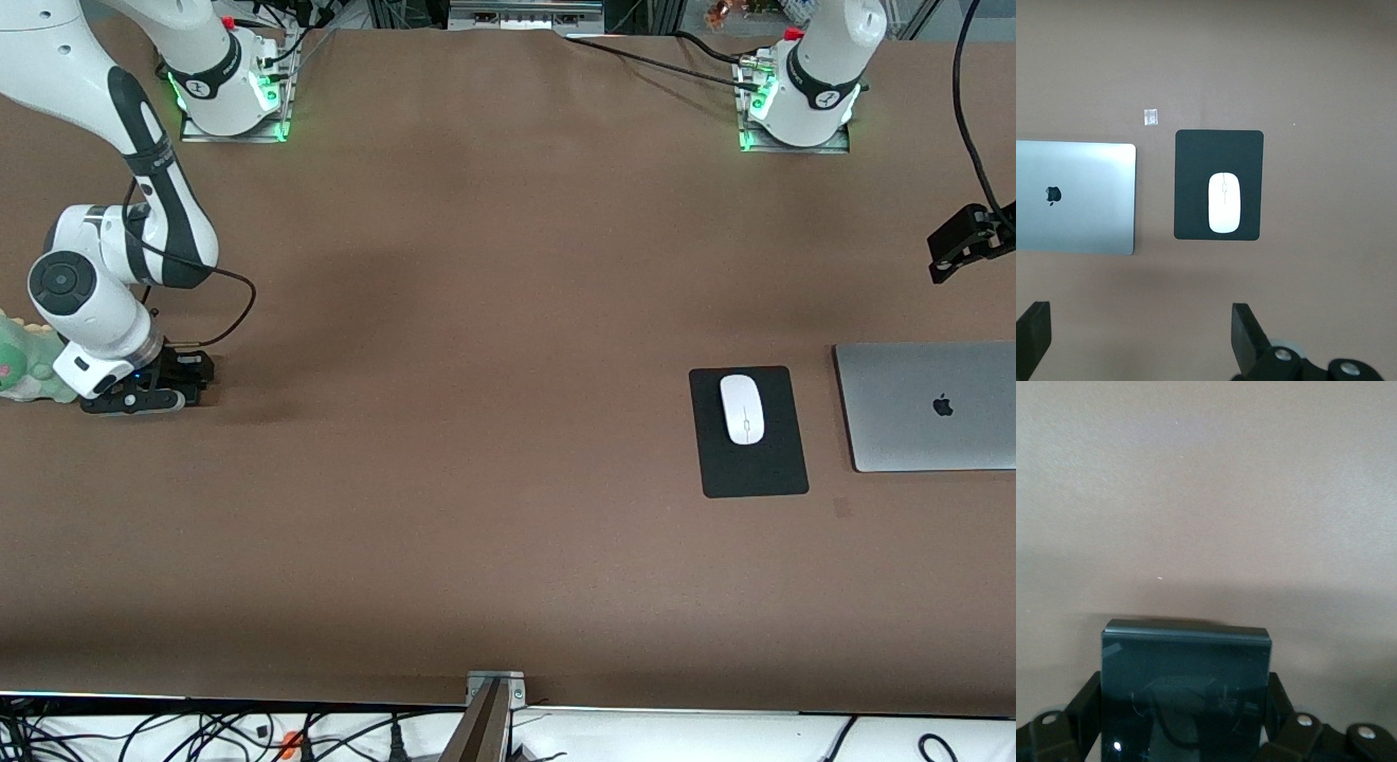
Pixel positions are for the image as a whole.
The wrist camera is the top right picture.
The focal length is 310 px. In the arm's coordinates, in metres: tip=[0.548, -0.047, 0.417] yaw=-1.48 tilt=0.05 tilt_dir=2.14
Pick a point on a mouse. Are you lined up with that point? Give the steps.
Mouse: pixel (1225, 203)
Going straight down, the gripper lands at: (1166, 202)
Offset right in the picture ~ 0.108 m
Offset up in the picture ~ -0.005 m
Picture right, in the arm's axes = (cos(yaw), sin(yaw)) = (cos(-1.48), sin(-1.48)) = (0.091, -0.996)
Picture up, in the arm's axes = (-sin(yaw), cos(yaw)) = (0.996, 0.091)
Move = offset right * picture right + offset up * picture up = 0.108 * (0.091, -0.996) + (-0.005) * (0.996, 0.091) = (0.005, -0.108) m
Target = tip + move = (0.548, -0.047) + (0.005, -0.108) = (0.553, -0.155) m
Distance to move = sqrt(0.005**2 + (-0.108)**2) = 0.108 m
Lined up (within 0.02 m)? 0.108 >= 0.02, so no
